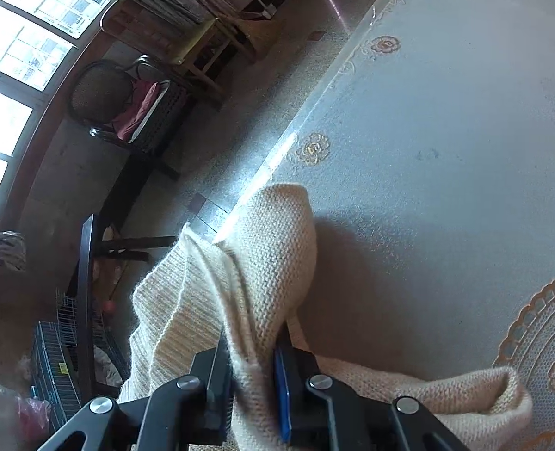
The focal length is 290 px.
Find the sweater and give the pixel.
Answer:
(277, 252)

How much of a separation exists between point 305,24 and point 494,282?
2.242 metres

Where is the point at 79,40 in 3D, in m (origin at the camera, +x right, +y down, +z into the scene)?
(-1.374, -1.385, 1.373)

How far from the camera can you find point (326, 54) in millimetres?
1515

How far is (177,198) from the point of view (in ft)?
5.702

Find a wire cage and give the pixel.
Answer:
(68, 341)

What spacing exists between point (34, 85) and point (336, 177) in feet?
7.544

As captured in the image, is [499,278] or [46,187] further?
[46,187]

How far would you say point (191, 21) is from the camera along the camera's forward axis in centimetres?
172.8

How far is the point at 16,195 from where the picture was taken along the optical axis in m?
1.437

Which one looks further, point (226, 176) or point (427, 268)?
point (226, 176)

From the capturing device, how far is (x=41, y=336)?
1.178m

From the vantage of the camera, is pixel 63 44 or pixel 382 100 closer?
pixel 382 100

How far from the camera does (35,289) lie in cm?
171.4

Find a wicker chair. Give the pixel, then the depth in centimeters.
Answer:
[120,100], 164.4 centimeters

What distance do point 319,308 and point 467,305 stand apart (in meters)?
0.088

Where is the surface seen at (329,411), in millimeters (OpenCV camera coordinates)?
(15, 50, 65)

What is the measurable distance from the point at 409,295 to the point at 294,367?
90 mm

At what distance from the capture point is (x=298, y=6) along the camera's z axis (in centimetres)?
190.9

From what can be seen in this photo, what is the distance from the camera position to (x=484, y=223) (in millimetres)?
133
